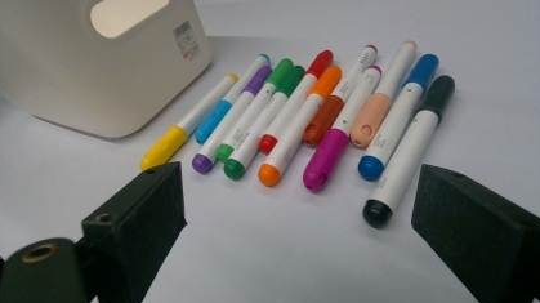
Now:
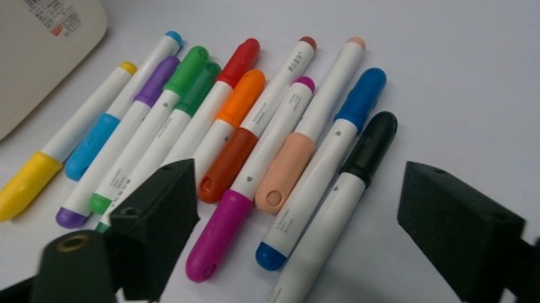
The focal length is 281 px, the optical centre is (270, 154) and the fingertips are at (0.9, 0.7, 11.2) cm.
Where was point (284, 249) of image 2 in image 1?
[382, 158]
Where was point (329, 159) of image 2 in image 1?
[405, 105]
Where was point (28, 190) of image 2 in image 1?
[169, 149]
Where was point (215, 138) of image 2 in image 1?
[312, 104]
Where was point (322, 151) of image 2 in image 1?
[399, 101]
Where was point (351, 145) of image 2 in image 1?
[420, 97]
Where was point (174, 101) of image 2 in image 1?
[273, 89]
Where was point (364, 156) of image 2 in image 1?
[433, 100]
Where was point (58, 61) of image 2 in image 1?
[183, 75]
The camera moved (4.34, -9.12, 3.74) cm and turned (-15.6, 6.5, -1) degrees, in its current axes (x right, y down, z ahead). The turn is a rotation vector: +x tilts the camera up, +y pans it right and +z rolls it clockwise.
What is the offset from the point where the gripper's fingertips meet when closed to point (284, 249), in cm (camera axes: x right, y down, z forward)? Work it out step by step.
Match in image 1: (382, 158)
Lens distortion: small
With the camera's turn undone = (382, 158) rotated by (15.6, -6.5, 1) degrees = (350, 83)
Parallax in y = 83 - 249 = -166 px
Pixels from centre = 83 - 154 = -71 px
Depth = (focal length · move down - pixels from centre · move ahead) / parallax = (281 · (-9.12) - (-71) · 3.74) / (-166) = (-2562.72 - (-265.54)) / (-166) = -2297.18 / (-166) = 13.8 cm
Right of the camera = (x - centre x) · depth / focal length = (284 - 270) · 13.8 / 281 = 0.7 cm
Down from the camera = (y - centre y) · depth / focal length = (249 - 154) · 13.8 / 281 = 4.7 cm
Offset = (right, down, depth) - fingertips = (0.7, 4.7, 13.8) - (0.9, 0.7, 11.2) = (-0.2, 4.0, 2.6) cm
Between the fingers? no
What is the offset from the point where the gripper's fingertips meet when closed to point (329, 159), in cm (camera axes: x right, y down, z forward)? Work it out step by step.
Match in image 1: (405, 105)
Lens distortion: small
With the camera's turn undone = (405, 105) rotated by (15.6, -6.5, 1) degrees = (379, 27)
Parallax in y = 27 - 159 = -132 px
Pixels from centre = 27 - 154 = -127 px
Depth = (focal length · move down - pixels from centre · move ahead) / parallax = (281 · (-9.12) - (-127) · 3.74) / (-132) = (-2562.72 - (-474.98)) / (-132) = -2087.74 / (-132) = 15.8 cm
Right of the camera = (x - centre x) · depth / focal length = (329 - 270) · 15.8 / 281 = 3.3 cm
Down from the camera = (y - centre y) · depth / focal length = (159 - 154) · 15.8 / 281 = 0.3 cm
Offset = (right, down, depth) - fingertips = (3.3, 0.3, 15.8) - (0.9, 0.7, 11.2) = (2.4, -0.4, 4.6) cm
Between the fingers? no
